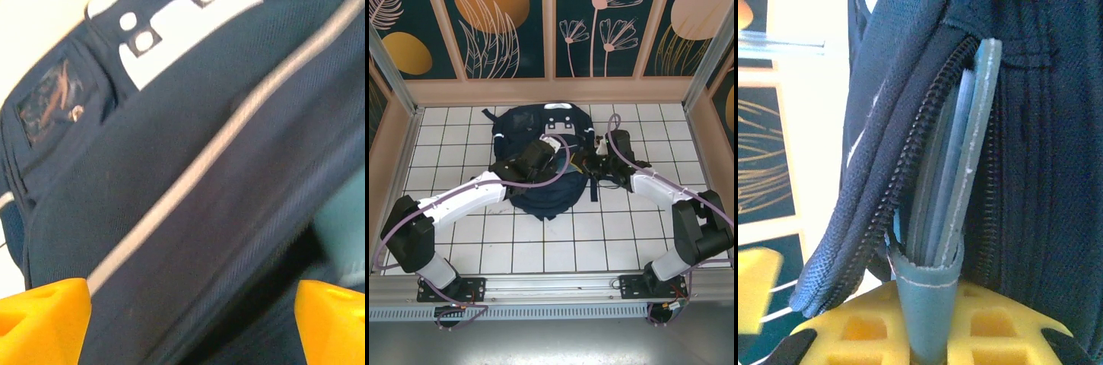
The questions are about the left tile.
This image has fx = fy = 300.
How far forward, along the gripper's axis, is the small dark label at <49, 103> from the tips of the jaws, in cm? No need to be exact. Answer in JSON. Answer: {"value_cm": 22}
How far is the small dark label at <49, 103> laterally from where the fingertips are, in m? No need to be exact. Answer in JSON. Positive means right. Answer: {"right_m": -0.14}
